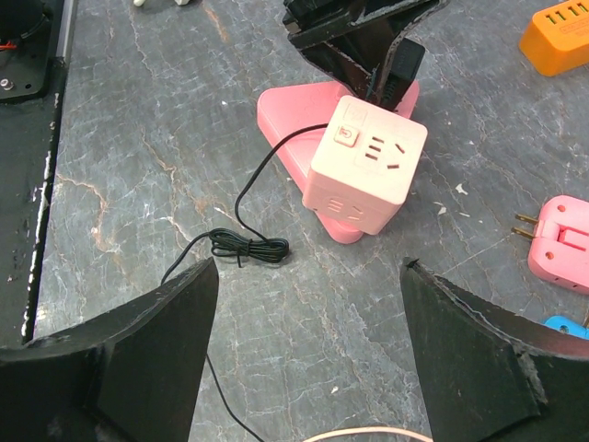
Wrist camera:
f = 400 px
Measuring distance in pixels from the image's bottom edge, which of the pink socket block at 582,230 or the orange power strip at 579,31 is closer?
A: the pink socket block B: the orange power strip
A
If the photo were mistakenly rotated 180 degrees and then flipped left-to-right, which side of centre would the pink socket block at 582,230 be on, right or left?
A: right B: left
A
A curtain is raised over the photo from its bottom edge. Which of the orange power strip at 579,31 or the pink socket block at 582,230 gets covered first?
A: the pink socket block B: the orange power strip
A
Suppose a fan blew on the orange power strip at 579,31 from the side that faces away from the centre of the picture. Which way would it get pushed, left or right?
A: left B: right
A
